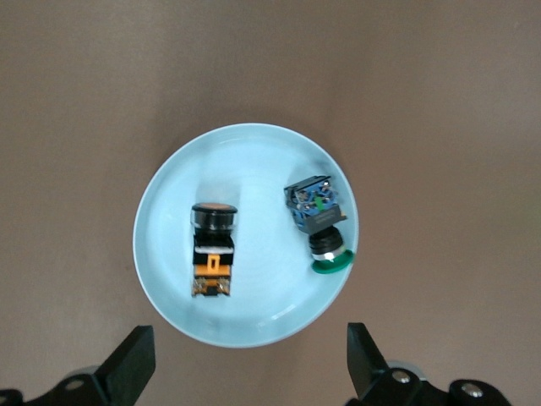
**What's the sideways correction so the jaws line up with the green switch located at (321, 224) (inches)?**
Right 1.9in

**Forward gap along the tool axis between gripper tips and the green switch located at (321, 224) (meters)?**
0.105m

